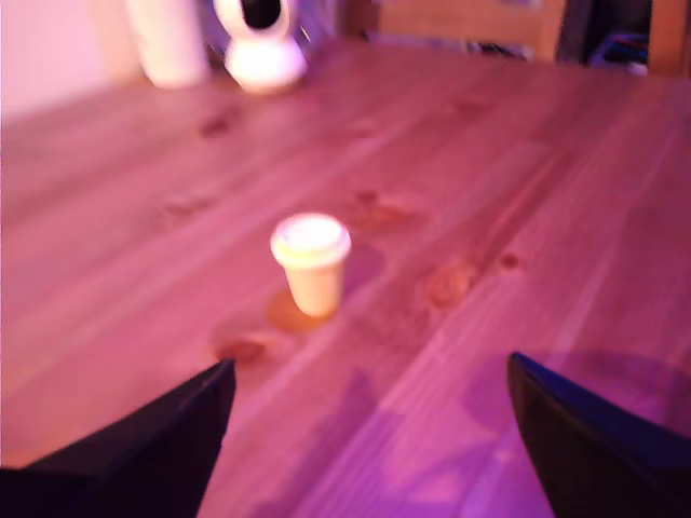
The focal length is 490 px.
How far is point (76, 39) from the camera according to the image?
1.634ft

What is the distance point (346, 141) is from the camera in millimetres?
397

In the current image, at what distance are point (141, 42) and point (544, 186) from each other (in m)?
0.42

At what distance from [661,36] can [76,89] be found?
58.0 cm

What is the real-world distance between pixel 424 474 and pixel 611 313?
4.78 inches

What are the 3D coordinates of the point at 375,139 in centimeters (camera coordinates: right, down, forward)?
(2.5, -9.7, 39.7)

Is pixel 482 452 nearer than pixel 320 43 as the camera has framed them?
Yes

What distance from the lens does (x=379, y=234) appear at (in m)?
0.29

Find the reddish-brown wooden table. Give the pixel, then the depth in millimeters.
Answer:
(540,163), 347 millimeters

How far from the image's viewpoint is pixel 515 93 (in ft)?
1.49

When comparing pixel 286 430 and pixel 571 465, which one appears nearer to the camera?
pixel 571 465

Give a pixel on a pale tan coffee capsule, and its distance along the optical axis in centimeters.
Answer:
(311, 263), 21.3 centimeters

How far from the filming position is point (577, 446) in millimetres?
97

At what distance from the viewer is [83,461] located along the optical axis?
82mm

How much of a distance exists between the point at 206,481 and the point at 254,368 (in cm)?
10.1

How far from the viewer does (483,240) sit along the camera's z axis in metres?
0.28

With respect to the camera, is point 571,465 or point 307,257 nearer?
point 571,465

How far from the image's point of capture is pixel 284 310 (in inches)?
9.61

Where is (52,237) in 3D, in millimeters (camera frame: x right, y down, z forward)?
(-183, -14, 310)
